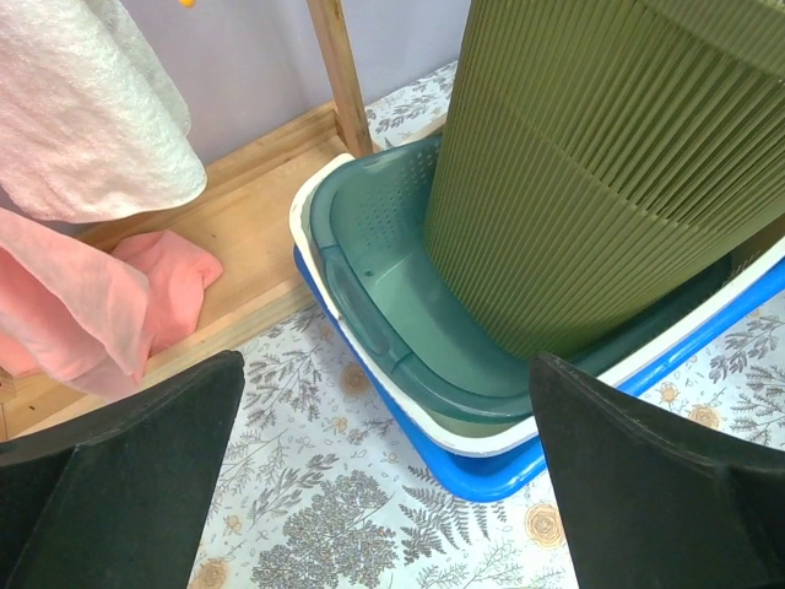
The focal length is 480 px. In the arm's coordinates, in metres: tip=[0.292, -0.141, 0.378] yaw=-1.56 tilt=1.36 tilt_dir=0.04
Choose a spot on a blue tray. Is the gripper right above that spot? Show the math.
Blue tray: pixel (475, 479)
Spot straight below the gripper: (435, 489)
Offset right in the image ≈ 0.036 m
Offset up in the image ≈ -0.005 m (measured in the arm's xy plane; from this camera angle, the point appears above the landing spot)
Image right, in the arm's axes = (cos(yaw), sin(yaw)) = (cos(-1.56), sin(-1.56)) = (0.011, -1.000)
Image up, in the arm's axes = (-sin(yaw), cos(yaw)) = (1.000, 0.011)
Move = offset right * image right + offset up * image up = 0.036 * (0.011, -1.000) + (-0.005) * (1.000, 0.011) = (-0.005, -0.036) m
Target = tip + move = (0.292, -0.141) + (-0.005, -0.036) = (0.287, -0.177) m
Distance to move = sqrt((-0.005)^2 + (-0.036)^2) = 0.036 m
Lined up (within 0.02 m)? 0.036 >= 0.02, so no
